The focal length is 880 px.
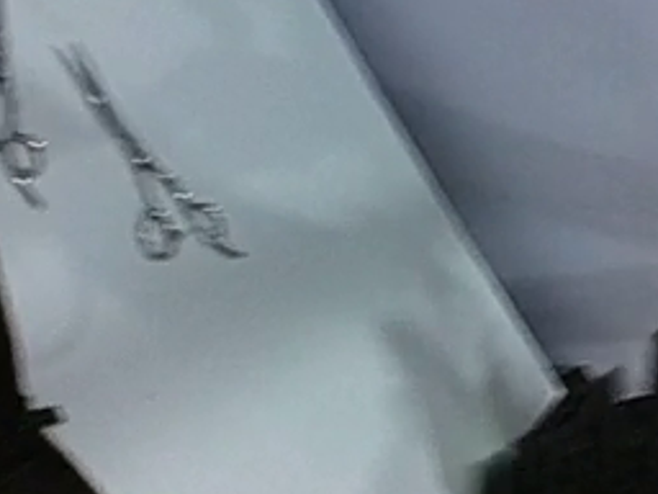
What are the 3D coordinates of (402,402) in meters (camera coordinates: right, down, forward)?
(0.048, 0.107, 0.600)

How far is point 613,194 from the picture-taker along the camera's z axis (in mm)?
768

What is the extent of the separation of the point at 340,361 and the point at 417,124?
0.349 meters

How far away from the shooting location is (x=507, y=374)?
721mm

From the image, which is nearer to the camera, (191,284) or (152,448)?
(152,448)

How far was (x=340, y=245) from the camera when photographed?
2.086 feet

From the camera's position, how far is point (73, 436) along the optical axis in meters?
0.406

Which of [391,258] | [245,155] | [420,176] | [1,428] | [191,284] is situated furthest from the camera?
[420,176]

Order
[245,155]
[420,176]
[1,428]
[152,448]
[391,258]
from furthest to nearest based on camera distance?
[420,176], [391,258], [245,155], [152,448], [1,428]

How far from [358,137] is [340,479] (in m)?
0.313

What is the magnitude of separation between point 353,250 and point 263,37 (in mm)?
189

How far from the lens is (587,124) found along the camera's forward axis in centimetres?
76.5

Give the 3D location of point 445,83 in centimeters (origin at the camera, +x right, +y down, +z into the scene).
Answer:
(11.1, -15.6, 82.8)

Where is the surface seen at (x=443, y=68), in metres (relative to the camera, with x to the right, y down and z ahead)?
(0.109, -0.171, 0.827)

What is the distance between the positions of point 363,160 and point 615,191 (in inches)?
9.31

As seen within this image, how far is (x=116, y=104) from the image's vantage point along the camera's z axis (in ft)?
1.748

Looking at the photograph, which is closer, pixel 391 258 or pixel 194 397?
pixel 194 397

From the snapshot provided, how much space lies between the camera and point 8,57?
0.479 meters

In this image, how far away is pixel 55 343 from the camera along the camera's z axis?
1.387 feet

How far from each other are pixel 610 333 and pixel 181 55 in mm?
469

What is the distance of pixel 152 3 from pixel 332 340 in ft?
0.869

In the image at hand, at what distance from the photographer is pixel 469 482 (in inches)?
24.01

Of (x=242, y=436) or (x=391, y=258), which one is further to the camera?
(x=391, y=258)
